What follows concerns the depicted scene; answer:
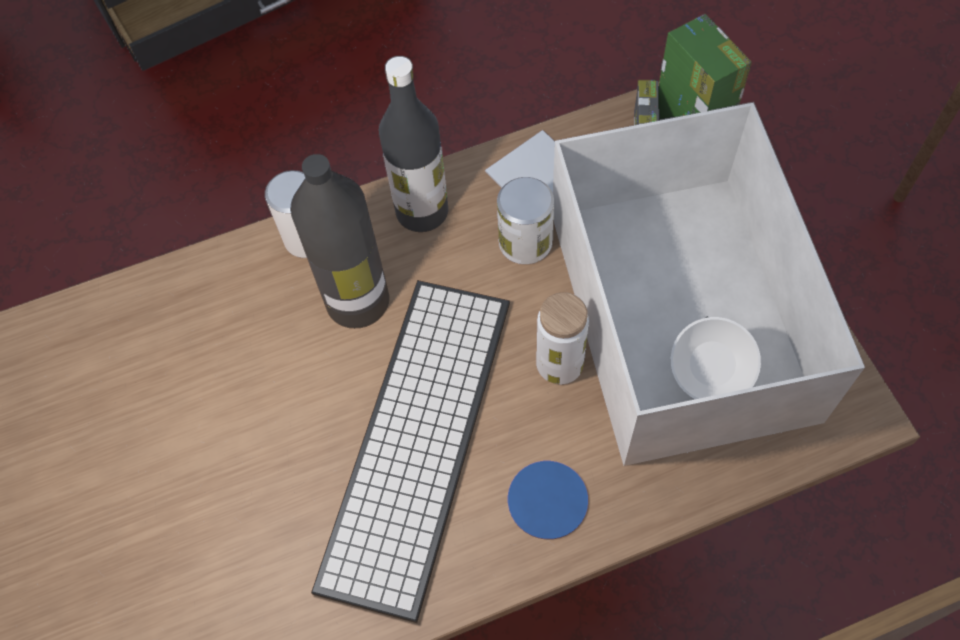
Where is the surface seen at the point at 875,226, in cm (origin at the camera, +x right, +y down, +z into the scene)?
(92.4, -21.8, 236.8)

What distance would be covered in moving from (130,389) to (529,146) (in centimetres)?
65.1

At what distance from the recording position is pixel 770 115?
8.282 ft

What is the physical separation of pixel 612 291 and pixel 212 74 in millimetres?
1671

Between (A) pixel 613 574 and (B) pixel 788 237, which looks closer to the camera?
(B) pixel 788 237

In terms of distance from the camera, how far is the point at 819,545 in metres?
2.037

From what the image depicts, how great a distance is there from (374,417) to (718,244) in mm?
526

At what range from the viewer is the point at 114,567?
4.023 ft

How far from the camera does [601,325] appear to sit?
1.216 metres

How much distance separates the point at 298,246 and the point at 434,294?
19.9cm

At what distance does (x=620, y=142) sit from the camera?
130.4 cm

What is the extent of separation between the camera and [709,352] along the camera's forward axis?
1274 mm

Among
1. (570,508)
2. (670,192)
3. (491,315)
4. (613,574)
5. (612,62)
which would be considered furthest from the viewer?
(612,62)

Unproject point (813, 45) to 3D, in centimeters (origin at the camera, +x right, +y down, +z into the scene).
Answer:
(86.2, -71.0, 262.0)

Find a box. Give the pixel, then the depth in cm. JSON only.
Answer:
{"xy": [700, 71], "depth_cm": 132.6}

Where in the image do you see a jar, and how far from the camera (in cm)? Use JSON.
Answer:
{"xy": [561, 337], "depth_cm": 118.9}

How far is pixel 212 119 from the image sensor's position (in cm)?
258.6

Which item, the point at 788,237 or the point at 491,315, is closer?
the point at 788,237

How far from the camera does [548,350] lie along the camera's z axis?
1228mm
